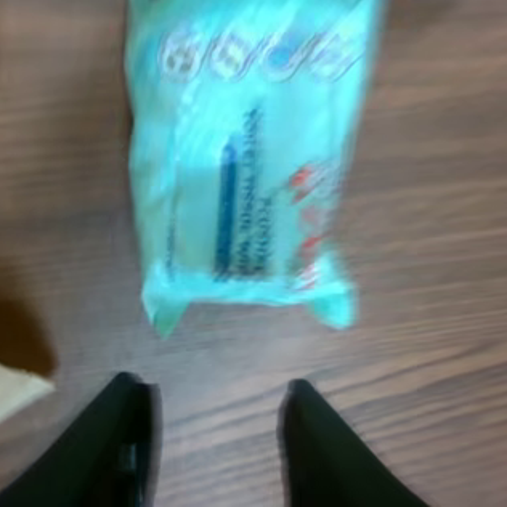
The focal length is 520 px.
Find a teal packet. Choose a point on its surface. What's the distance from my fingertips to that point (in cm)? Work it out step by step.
Where the fingertips would meet: at (209, 404), depth ≈ 9.5 cm
Teal packet: at (252, 39), depth ≈ 15.6 cm
Ahead = object depth - fingertip depth = 15.6 - 9.5 = 6.1 cm
Right of the fingertips ≈ 1.2 cm
Down from the fingertips ≈ -8.8 cm
Straight-line distance = √(ahead² + right² + down²) = √(6.1² + 1.2² + (-8.8)²) = 10.8 cm
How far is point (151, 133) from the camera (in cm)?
16.5
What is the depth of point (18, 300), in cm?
20.9
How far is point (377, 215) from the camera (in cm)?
20.6
